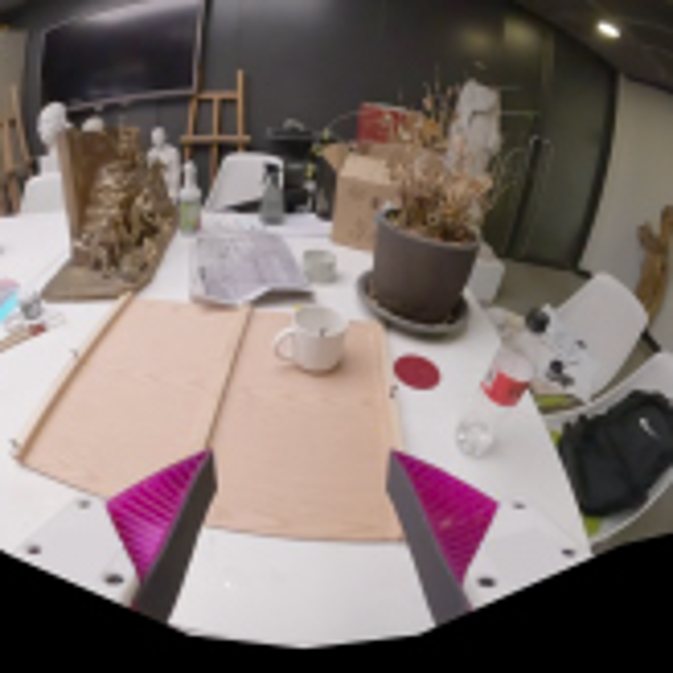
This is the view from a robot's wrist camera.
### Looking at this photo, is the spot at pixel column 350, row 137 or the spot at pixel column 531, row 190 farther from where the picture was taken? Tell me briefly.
The spot at pixel column 531, row 190.

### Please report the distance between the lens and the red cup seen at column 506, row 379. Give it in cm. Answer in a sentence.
Its depth is about 41.7 centimeters.

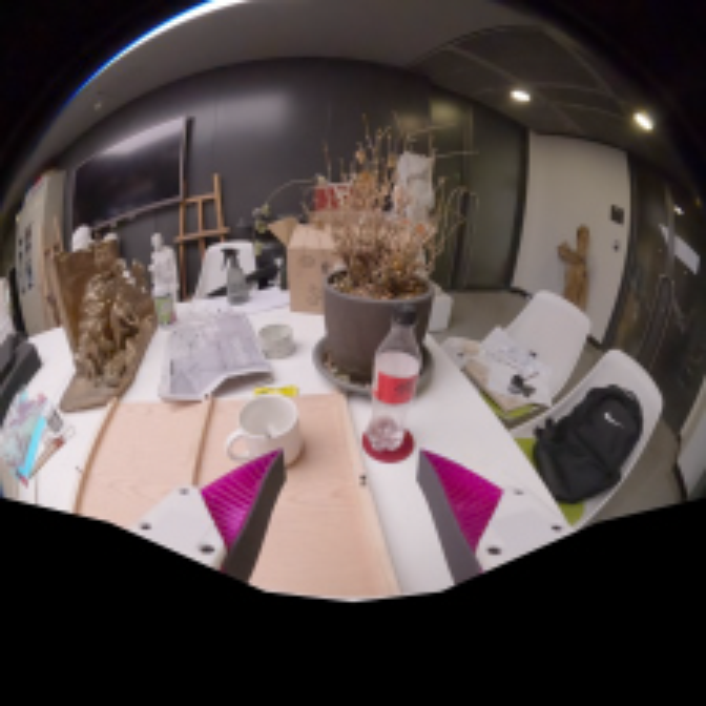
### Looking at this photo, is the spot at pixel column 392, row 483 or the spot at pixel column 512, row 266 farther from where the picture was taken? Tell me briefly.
The spot at pixel column 512, row 266.

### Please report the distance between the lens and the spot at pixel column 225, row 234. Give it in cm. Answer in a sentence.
Its depth is about 207.7 centimeters.

